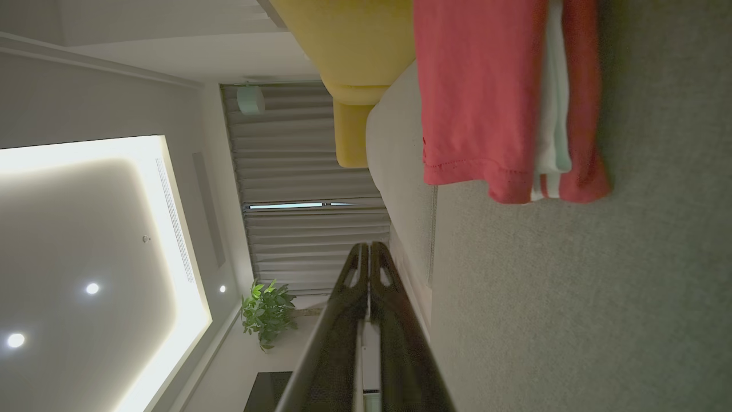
how far away is the garment seen at 474,86 from the camera in this shot
Answer in a sentence.
Judging by eye, the garment seen at 474,86 is 0.16 metres from the camera.

how far away is point 629,216 from the camera in this shot
Answer in a sentence.
Judging by eye, point 629,216 is 0.12 metres from the camera.

how far away is point 235,382 from the camera in this shot
Answer in a sentence.
Judging by eye, point 235,382 is 2.90 metres from the camera.

how far away is point 227,374 from the camera in this shot
Answer in a sentence.
Judging by eye, point 227,374 is 2.99 metres from the camera.

